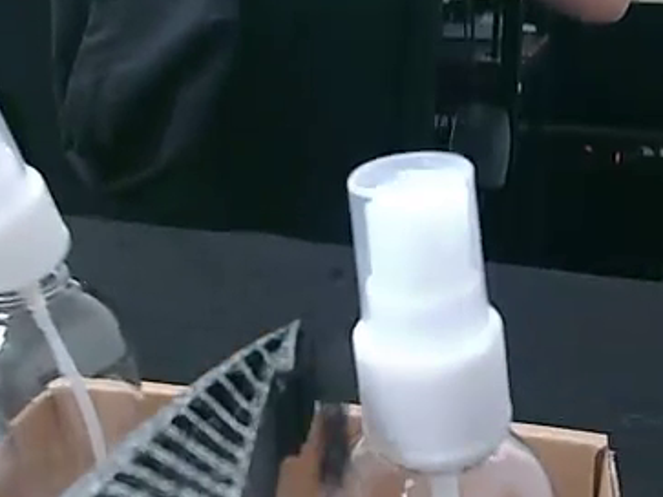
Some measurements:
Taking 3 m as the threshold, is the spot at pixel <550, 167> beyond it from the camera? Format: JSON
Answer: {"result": false}
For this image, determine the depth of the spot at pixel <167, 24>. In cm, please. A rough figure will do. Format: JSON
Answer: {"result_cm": 58}
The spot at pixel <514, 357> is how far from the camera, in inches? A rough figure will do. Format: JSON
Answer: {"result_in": 13}
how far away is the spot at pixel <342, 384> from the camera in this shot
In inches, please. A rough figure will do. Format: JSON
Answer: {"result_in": 12}
